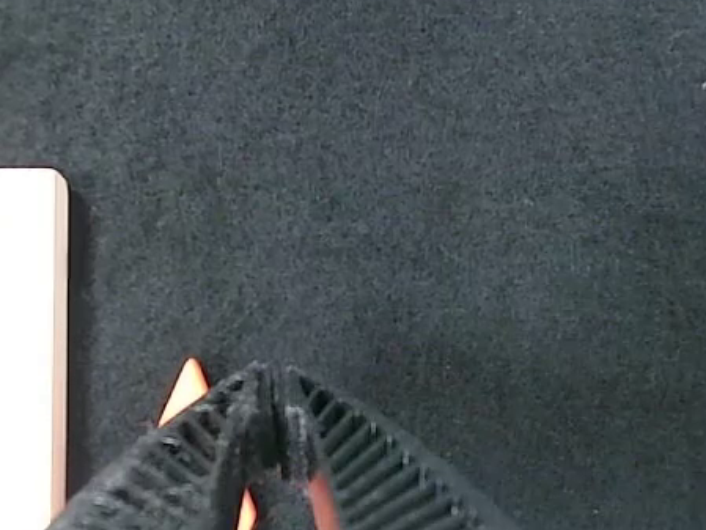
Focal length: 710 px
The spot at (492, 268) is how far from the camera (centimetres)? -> ~16.4 centimetres
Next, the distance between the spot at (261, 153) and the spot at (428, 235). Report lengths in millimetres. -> ~43 millimetres
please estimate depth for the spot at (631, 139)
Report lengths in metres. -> ~0.173 metres
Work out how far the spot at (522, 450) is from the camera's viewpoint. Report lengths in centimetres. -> ~15.5 centimetres
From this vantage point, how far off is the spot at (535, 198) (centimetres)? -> ~16.8 centimetres
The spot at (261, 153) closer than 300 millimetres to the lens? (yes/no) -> yes
